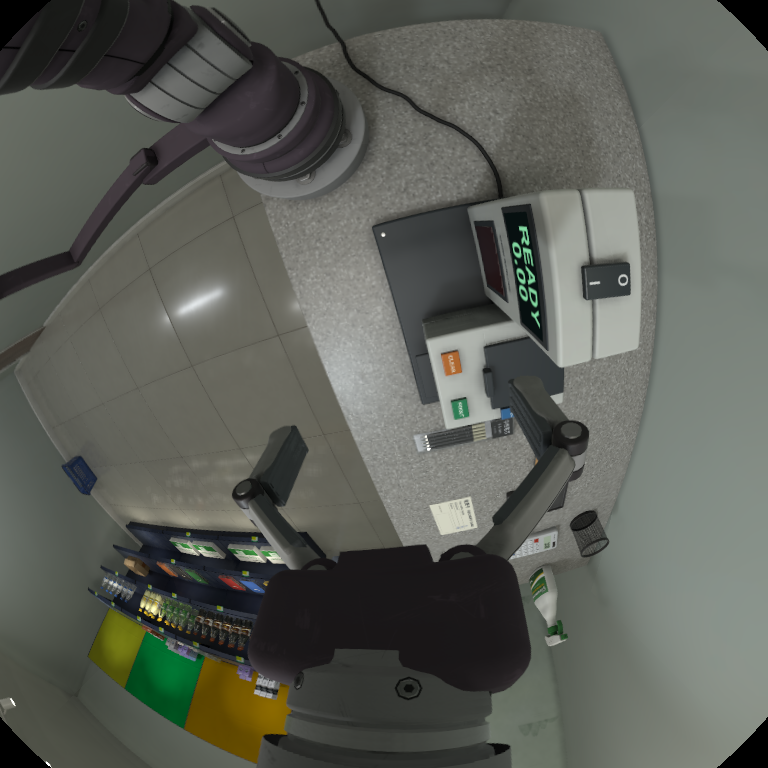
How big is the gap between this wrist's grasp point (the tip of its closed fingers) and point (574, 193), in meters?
0.163

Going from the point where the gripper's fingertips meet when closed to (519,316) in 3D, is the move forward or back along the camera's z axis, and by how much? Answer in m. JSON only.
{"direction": "forward", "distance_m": 0.123}

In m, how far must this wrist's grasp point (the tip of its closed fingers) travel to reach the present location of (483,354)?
0.237

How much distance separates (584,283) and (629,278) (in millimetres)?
34

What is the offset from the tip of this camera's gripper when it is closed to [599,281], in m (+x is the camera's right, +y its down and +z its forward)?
(0.125, -0.077, 0.020)

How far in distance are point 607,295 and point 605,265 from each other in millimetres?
19

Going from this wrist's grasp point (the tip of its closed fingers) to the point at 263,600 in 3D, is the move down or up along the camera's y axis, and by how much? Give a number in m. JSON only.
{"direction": "down", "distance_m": 0.032}

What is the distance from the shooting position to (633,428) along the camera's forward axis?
0.489 metres

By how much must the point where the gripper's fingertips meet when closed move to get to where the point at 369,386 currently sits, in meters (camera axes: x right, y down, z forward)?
(-0.030, -0.010, 0.346)

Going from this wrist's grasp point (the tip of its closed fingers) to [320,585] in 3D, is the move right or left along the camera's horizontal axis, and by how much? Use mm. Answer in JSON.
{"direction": "left", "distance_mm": 20}

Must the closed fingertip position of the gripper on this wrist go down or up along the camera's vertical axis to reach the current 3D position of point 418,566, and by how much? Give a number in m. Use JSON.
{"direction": "down", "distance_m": 0.021}

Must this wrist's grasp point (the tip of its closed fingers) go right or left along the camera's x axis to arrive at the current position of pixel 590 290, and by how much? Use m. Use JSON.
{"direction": "right", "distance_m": 0.120}

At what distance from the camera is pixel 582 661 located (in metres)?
0.691

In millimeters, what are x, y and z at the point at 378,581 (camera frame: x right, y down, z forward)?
(-1, 38, 50)

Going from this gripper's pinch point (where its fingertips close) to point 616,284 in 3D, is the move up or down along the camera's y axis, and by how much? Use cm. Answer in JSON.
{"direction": "up", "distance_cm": 7.6}

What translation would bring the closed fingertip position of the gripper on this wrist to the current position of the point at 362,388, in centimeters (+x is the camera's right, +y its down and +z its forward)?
(-4.1, -0.7, 34.8)

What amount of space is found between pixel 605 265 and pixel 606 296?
0.020 m

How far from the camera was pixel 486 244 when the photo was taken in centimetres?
28.3

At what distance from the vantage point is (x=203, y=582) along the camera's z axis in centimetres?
204.6

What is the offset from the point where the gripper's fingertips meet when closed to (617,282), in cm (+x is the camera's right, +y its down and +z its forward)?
(13.9, -7.8, 1.7)
